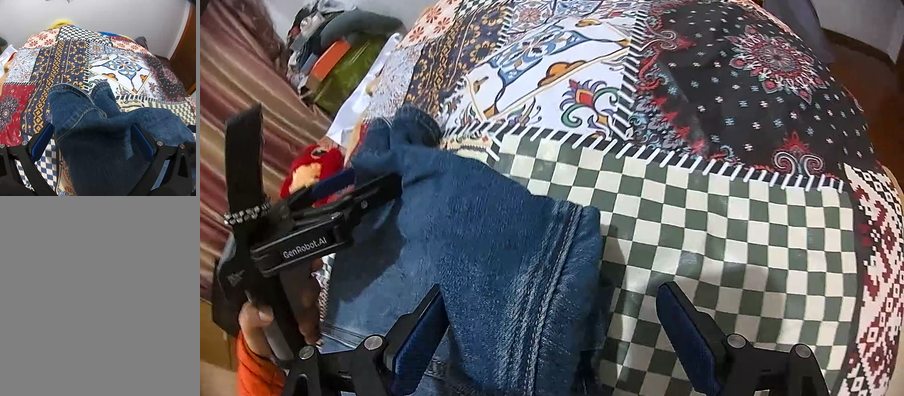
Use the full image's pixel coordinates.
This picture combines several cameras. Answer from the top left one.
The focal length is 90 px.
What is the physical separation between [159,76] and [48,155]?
1.272 ft

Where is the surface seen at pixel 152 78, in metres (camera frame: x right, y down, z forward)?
(0.158, -0.057, 0.231)

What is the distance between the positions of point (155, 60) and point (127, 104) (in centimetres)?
31.7

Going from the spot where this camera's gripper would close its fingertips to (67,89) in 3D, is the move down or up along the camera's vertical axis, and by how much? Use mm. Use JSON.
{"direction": "up", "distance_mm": 45}

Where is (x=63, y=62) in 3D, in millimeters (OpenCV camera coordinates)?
(-105, -113, 260)

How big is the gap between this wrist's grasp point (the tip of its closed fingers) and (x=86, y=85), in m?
0.089

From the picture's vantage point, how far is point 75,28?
0.335 metres

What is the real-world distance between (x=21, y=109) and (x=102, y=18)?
3.975ft

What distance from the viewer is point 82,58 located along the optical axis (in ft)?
0.922

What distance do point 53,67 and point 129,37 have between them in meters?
1.310

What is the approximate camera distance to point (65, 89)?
12.0 cm

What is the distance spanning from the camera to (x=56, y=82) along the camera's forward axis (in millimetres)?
214

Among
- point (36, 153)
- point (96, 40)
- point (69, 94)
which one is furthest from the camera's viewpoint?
point (96, 40)

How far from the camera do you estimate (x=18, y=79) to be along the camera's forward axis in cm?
21.6

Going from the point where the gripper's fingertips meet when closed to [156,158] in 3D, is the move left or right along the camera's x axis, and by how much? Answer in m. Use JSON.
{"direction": "right", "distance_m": 0.056}

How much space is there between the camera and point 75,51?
0.281m

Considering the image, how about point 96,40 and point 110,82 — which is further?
point 96,40

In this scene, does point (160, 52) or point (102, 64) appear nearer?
point (102, 64)

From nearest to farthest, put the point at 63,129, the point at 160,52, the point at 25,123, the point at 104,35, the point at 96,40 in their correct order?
the point at 63,129 < the point at 25,123 < the point at 96,40 < the point at 104,35 < the point at 160,52

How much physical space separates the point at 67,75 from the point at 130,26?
1.288 m

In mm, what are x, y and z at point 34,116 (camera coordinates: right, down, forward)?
(-132, 40, 159)

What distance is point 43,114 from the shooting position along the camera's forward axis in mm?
161

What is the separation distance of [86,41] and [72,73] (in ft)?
0.578

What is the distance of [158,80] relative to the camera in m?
0.245

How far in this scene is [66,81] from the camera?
21.5cm

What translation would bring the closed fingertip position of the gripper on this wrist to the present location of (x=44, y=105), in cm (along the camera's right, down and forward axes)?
(-10.4, -1.8, 4.3)

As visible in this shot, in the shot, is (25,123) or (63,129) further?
(25,123)
